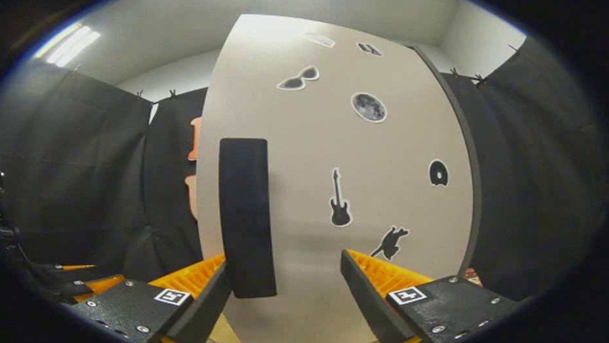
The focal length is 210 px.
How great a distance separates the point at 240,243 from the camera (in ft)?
0.39

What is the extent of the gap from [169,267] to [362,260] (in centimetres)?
84.9

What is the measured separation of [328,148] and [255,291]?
144 mm

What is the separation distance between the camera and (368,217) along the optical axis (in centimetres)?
18.1

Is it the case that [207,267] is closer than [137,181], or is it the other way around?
[207,267]

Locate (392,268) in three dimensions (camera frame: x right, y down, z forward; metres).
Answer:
(0.053, 0.065, 0.103)

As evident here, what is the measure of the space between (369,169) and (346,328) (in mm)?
188

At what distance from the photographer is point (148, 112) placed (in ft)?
2.60

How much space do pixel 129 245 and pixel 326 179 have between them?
88.1 cm

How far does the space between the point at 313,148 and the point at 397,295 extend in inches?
5.62

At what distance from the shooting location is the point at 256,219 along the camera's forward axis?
0.403 ft

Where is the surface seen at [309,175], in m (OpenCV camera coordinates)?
(0.004, 0.004, 0.173)

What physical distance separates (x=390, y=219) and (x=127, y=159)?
1009 millimetres

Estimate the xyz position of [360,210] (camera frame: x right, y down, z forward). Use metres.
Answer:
(0.052, 0.040, 0.180)

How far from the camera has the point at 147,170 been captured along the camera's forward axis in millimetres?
722

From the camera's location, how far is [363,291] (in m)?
0.10

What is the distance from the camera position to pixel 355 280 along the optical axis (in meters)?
0.11

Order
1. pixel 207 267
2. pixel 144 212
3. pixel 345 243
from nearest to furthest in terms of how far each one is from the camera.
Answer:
1. pixel 207 267
2. pixel 345 243
3. pixel 144 212

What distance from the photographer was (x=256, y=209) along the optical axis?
0.406 feet

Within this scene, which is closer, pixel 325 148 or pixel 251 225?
pixel 251 225

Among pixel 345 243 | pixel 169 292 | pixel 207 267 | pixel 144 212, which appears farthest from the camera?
pixel 144 212

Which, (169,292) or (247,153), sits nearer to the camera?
(169,292)

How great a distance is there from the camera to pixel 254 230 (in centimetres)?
12.1
